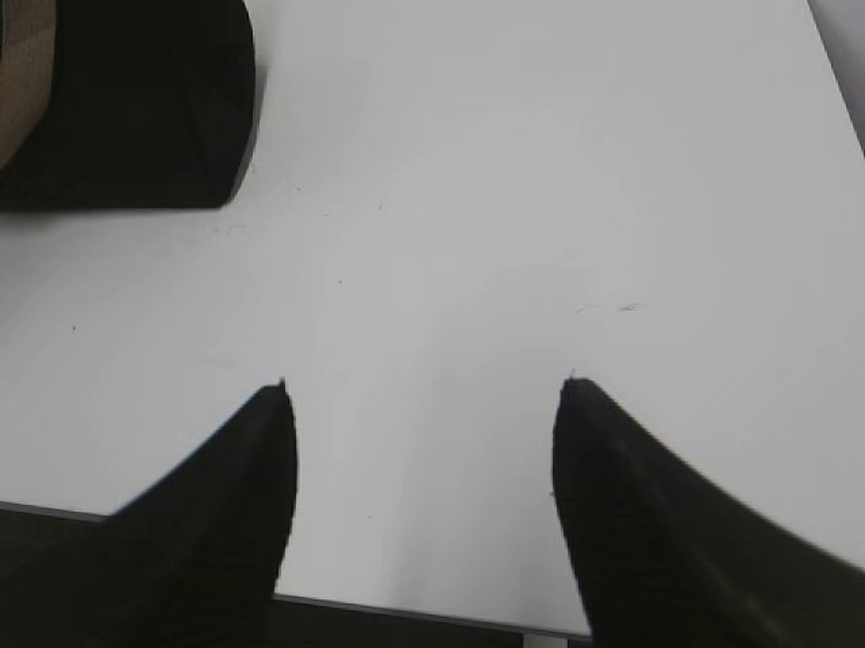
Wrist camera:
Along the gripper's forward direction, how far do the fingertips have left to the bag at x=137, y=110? about 11.1 inches
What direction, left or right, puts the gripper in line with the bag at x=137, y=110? left
